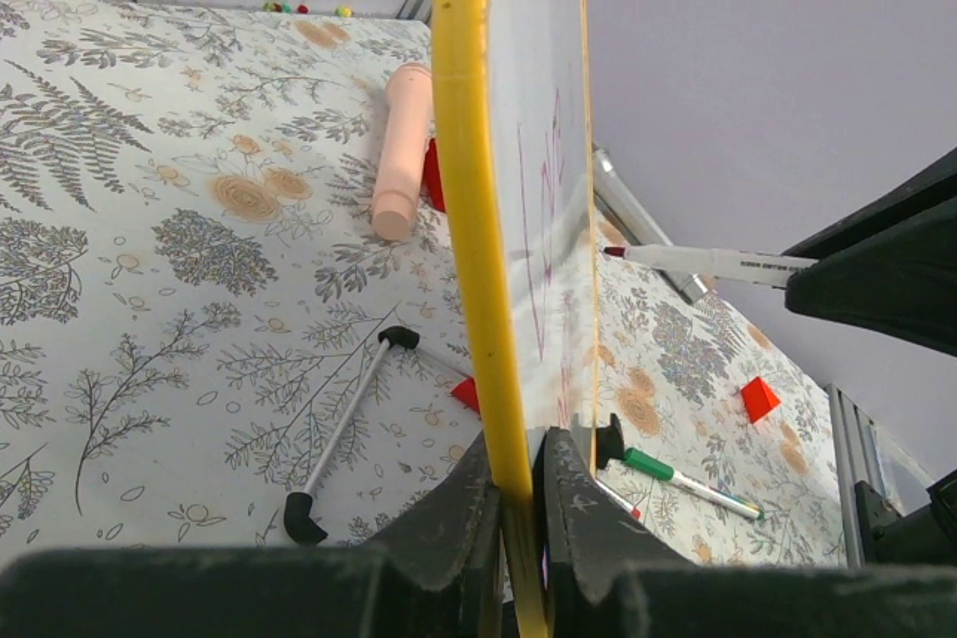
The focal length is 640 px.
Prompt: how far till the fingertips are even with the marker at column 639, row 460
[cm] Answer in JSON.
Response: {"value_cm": 15.4}

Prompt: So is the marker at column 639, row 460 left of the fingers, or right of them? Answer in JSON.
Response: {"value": "right"}

